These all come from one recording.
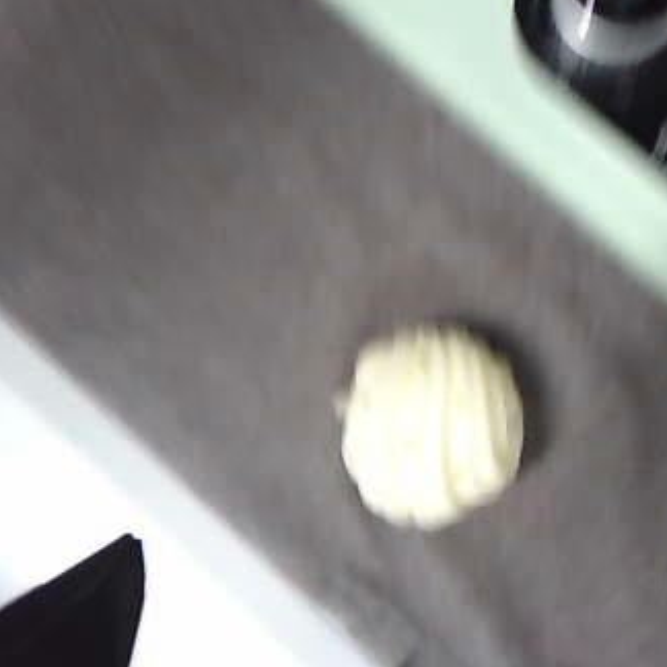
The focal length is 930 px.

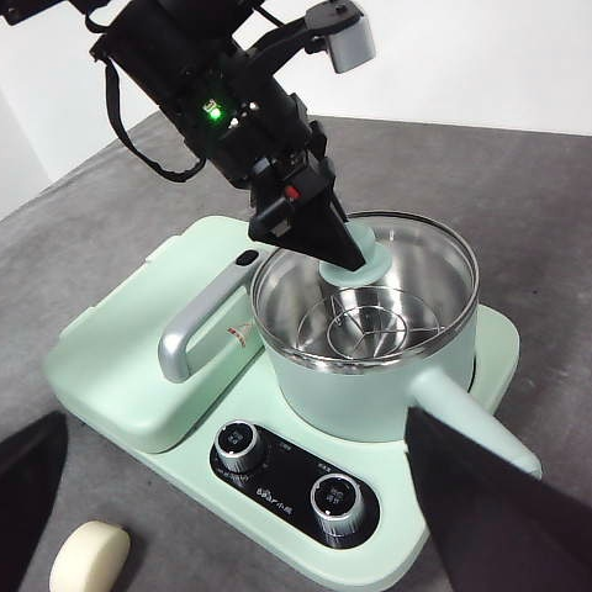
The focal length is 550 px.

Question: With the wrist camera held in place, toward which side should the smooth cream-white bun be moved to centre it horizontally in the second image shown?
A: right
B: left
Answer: A

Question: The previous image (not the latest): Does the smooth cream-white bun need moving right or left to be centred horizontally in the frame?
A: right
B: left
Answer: B

